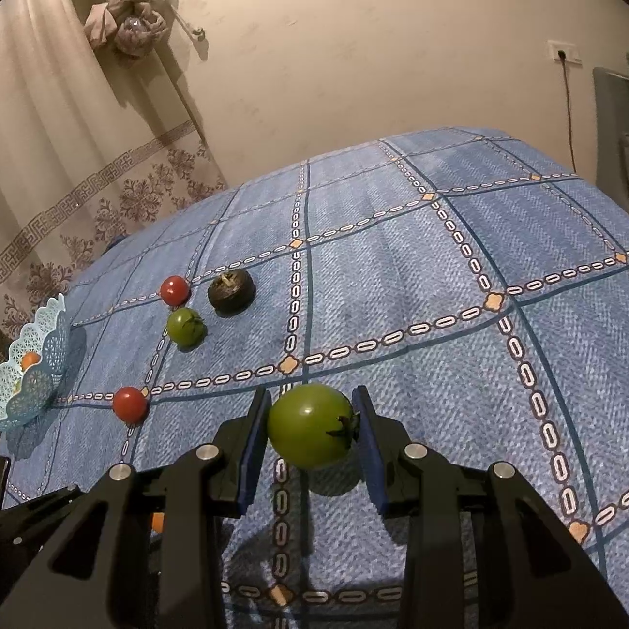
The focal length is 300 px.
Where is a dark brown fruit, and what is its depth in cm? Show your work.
Position in the image: (232, 290)
Edges: (209, 302), (253, 282)
Span in pixels = sqrt((253 - 209)^2 + (302 - 282)^2) = 48 px
Physical span: about 3.8 cm
Depth = focal length * physical span / span in pixels = 300 * 3.8 / 48 = 23.8 cm
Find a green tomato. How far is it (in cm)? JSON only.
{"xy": [309, 431], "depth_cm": 9.9}
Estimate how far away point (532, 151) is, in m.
0.240
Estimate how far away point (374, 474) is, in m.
0.075
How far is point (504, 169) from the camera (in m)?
0.227
